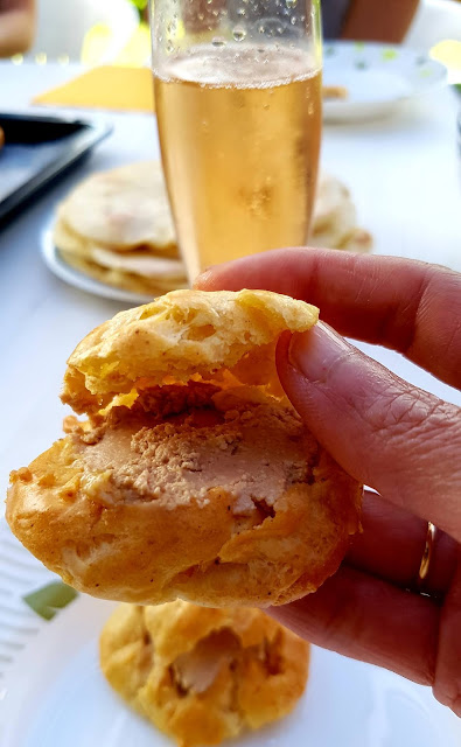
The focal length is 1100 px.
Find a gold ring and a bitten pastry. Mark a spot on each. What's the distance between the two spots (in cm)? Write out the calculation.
Gold ring: pixel (426, 556), depth ≈ 22.3 cm
Bitten pastry: pixel (186, 462), depth ≈ 18.5 cm
Gap across the image ≈ 5.2 cm
Depth gap = 22.3 − 18.5 = 3.8 cm
Straight-line distance = √(gap across the image² + depth gap²) = √(5.2² + 3.8²) = 6.4 cm
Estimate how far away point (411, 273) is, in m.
0.220
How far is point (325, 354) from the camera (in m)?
0.186
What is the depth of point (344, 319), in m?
0.226
